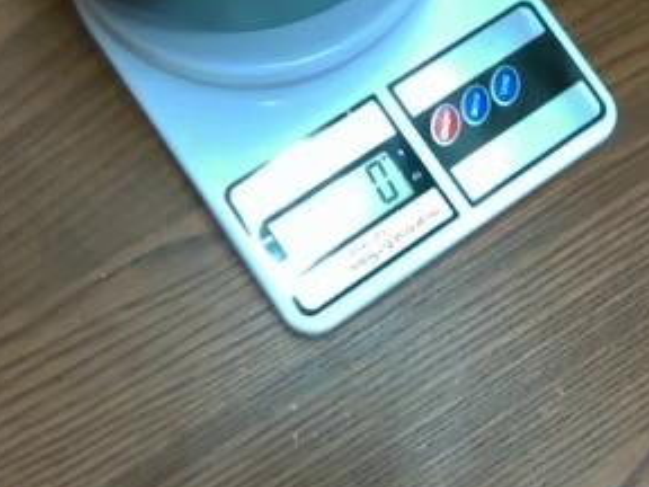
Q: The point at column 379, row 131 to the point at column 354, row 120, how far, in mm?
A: 10
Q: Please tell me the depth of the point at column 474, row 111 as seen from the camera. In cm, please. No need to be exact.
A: 27
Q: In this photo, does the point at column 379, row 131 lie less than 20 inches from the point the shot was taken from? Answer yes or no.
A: Yes.
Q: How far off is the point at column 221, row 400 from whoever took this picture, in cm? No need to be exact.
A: 27
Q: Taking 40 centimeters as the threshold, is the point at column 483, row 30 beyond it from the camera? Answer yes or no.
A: No.
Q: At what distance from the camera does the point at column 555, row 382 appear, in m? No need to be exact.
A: 0.27
